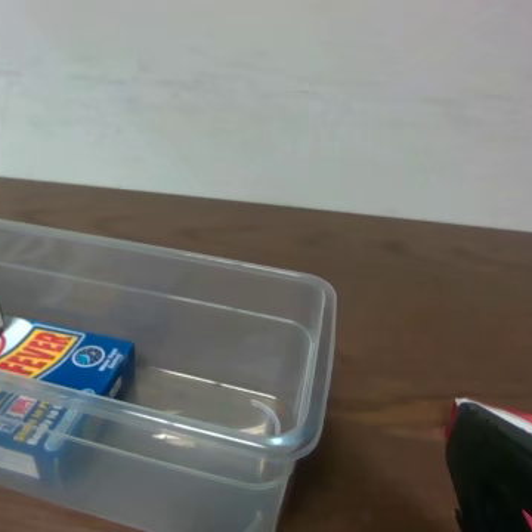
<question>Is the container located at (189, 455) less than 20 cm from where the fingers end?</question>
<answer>Yes.</answer>
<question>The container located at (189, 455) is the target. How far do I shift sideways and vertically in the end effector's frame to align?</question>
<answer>Left: 0.9 cm, down: 8.3 cm.</answer>
